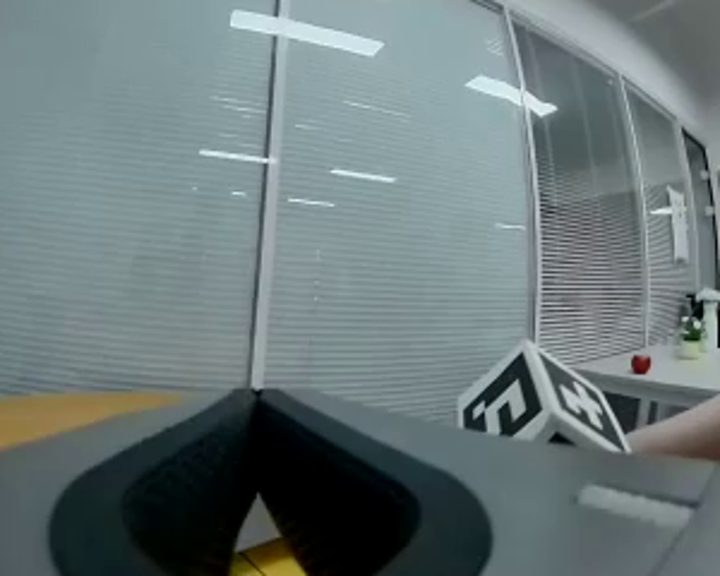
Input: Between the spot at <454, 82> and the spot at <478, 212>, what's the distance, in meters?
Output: 0.52
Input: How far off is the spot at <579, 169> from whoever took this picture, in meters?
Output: 1.73
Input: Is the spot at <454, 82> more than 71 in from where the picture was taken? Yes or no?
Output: no
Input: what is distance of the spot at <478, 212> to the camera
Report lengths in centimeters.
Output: 137
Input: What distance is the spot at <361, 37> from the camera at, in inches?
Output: 44
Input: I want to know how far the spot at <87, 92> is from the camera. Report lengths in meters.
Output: 0.72
